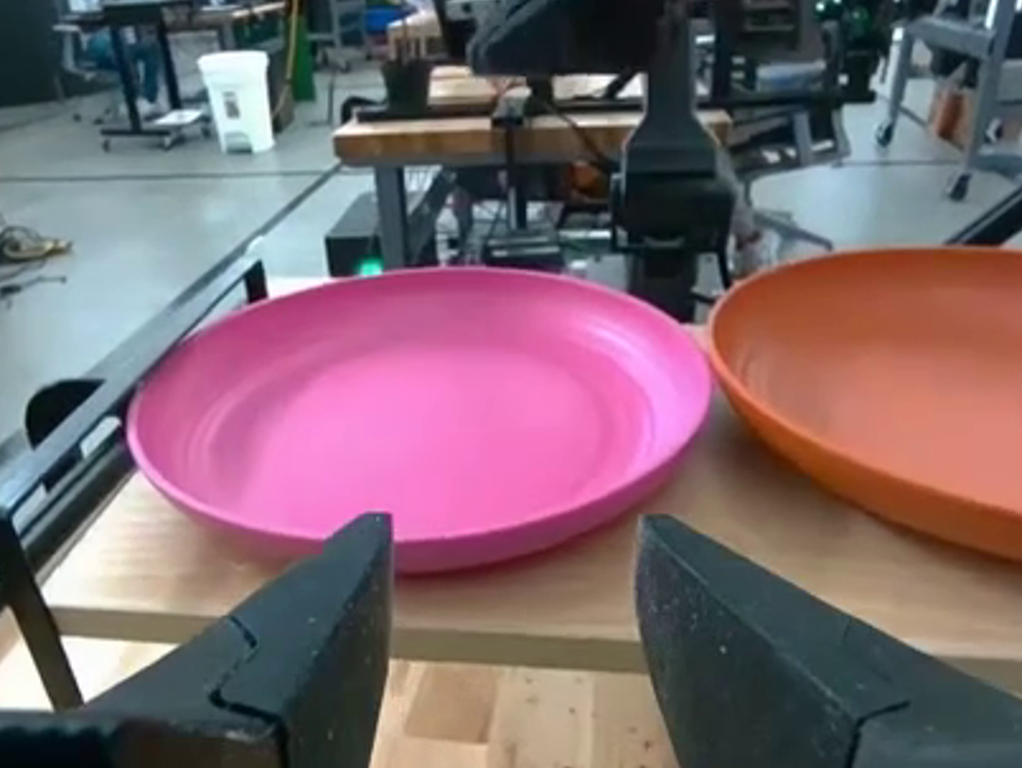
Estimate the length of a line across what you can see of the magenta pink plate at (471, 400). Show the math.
Physical size ~ 17.7 cm
Opposite edges: (130, 437), (709, 405)
Apparent size = sqrt((709 - 130)**2 + (437 - 405)**2) = 580 px
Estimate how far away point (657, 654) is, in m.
0.10
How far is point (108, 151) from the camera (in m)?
5.20
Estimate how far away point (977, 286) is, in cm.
31.9
